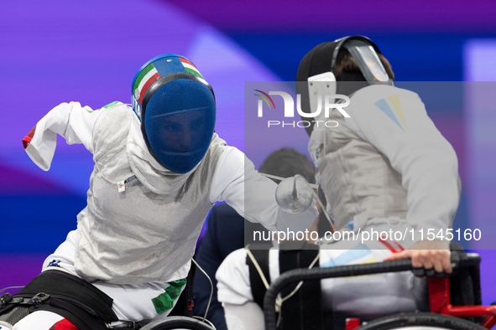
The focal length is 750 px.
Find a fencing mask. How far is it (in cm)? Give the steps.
Position in the image: (174, 111)
Opposite edges: (162, 55), (187, 171)
Apparent size = sqrt((187 - 162)^2 + (171 - 55)^2) = 119 px
Real size ≈ 34.0 cm
Distance = focal length * real size / apparent size = 750 * 34.0 / 119 = 214.3 cm
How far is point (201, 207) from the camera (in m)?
2.335
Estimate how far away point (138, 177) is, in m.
2.262
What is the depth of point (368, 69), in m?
1.953
